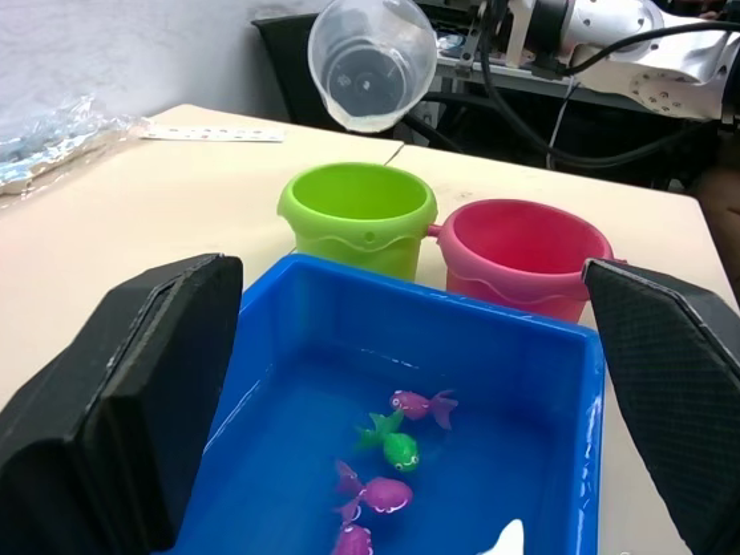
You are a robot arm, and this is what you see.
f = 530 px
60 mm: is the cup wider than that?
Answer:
yes
